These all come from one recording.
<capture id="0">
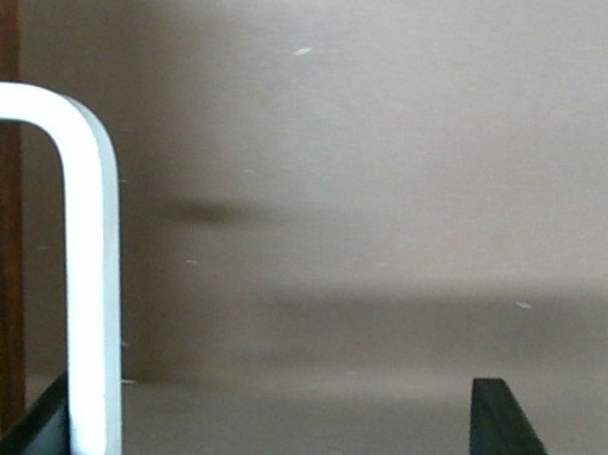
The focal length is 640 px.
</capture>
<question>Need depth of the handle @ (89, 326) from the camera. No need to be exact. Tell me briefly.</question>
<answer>I'd estimate 13 centimeters.</answer>
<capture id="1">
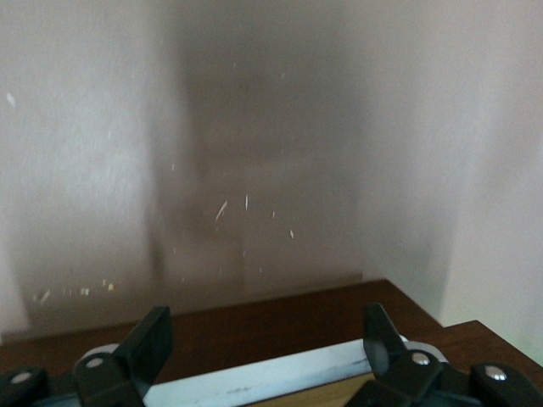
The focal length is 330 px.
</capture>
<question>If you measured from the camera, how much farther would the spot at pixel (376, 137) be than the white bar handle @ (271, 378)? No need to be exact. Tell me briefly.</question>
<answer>The spot at pixel (376, 137) is farther by 8 centimeters.</answer>
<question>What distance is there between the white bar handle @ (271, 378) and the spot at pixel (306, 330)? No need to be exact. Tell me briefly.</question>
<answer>Best guess: 5 centimeters.</answer>
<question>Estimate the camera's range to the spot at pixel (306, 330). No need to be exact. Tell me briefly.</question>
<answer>Estimated at 25 centimeters.</answer>
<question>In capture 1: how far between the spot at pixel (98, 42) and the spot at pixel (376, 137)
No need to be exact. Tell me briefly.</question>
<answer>Best guess: 22 centimeters.</answer>
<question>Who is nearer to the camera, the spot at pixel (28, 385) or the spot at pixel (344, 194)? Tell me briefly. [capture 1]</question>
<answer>The spot at pixel (28, 385) is in front.</answer>
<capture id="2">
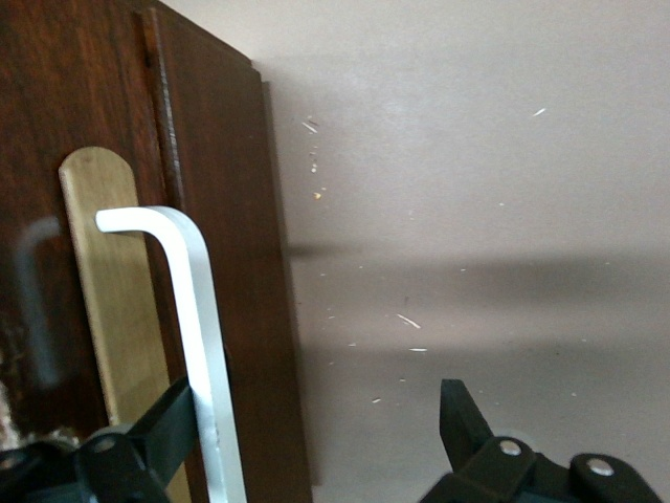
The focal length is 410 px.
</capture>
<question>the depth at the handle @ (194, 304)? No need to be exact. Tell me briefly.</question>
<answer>Depth: 13 centimeters.</answer>
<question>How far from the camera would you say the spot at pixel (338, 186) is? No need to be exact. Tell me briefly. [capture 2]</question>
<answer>Around 27 centimeters.</answer>
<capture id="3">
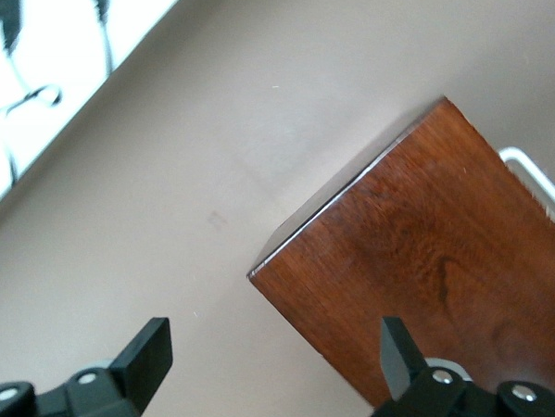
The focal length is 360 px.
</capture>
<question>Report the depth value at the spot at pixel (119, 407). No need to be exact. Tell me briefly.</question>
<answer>Estimated at 9 centimeters.</answer>
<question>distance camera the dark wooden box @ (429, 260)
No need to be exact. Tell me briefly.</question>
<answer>It's about 34 centimeters away.</answer>
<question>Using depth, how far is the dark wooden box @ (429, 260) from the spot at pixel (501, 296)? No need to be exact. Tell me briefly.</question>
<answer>Estimated: 8 centimeters.</answer>
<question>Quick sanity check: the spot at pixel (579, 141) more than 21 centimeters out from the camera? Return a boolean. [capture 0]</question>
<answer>true</answer>
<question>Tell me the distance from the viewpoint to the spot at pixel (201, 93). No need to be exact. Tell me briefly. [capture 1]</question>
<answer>23 centimeters.</answer>
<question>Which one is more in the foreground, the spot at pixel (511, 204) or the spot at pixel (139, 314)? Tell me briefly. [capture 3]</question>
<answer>The spot at pixel (511, 204), I think.</answer>
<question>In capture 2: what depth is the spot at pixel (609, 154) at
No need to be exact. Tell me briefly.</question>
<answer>It's 23 centimeters away.</answer>
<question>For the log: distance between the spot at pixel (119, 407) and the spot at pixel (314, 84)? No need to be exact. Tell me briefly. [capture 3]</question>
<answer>About 51 centimeters apart.</answer>
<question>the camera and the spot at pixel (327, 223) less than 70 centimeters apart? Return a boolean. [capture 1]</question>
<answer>true</answer>
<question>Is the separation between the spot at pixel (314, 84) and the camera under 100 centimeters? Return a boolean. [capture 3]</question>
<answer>true</answer>
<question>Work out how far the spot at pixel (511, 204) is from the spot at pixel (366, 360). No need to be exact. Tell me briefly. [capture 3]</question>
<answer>That's roughly 21 centimeters.</answer>
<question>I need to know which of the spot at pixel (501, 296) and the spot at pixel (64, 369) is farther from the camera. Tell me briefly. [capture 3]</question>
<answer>The spot at pixel (64, 369) is farther.</answer>
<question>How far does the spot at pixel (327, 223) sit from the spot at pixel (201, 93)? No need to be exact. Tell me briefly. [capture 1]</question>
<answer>About 15 centimeters.</answer>
